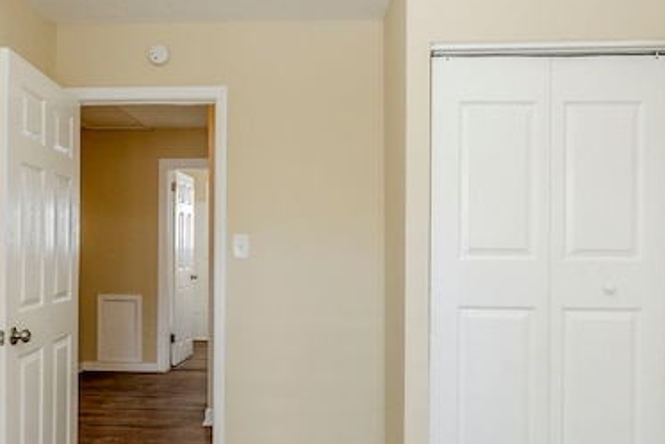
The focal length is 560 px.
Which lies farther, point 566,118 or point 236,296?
point 236,296

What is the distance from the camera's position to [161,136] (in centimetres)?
556

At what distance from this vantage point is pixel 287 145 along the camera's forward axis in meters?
2.90

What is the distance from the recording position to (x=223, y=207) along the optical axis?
2867mm

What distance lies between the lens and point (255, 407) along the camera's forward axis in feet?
9.22

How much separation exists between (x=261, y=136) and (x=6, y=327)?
4.89 ft

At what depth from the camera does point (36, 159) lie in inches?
92.3

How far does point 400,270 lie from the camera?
7.57 feet

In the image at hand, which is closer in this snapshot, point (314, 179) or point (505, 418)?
point (505, 418)

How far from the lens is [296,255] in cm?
287

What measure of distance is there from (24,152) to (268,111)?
118 centimetres

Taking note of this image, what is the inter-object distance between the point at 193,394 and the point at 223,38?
306 centimetres

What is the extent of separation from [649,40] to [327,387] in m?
2.05

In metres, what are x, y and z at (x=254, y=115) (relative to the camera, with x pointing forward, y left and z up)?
(2.91, 0.41, 0.55)

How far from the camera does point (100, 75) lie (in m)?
2.90

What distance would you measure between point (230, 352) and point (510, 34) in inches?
76.0

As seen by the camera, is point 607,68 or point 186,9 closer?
point 607,68

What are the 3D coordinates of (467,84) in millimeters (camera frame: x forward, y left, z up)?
(2185, -507, 515)

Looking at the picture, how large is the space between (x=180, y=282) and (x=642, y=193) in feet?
15.5

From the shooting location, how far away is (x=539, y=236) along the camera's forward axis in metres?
2.16

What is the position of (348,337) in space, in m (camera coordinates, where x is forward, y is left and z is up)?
(2.85, -0.08, -0.60)
